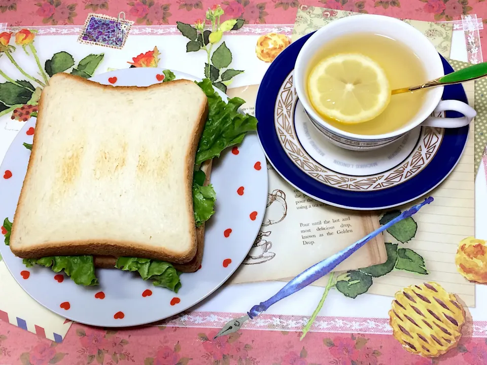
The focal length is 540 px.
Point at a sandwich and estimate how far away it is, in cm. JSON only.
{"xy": [123, 177], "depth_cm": 36.3}
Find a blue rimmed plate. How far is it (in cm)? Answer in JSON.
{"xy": [348, 166], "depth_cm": 37.4}
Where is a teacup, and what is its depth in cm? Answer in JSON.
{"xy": [414, 46], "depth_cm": 35.7}
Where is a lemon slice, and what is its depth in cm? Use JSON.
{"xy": [348, 88], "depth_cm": 36.1}
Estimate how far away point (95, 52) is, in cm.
44.6
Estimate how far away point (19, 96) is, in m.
0.437
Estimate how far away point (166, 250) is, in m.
0.357
